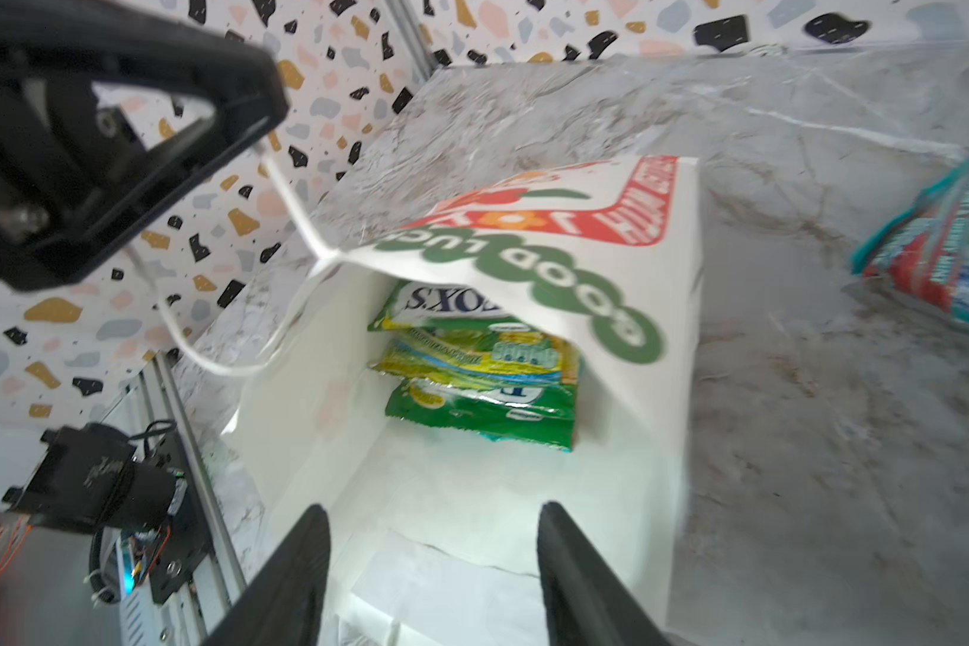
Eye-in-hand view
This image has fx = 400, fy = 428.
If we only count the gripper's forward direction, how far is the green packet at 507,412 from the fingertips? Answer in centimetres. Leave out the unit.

14.6

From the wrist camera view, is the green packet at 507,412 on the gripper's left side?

no

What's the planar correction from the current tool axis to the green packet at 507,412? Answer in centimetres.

5.3 right; 9.8 down

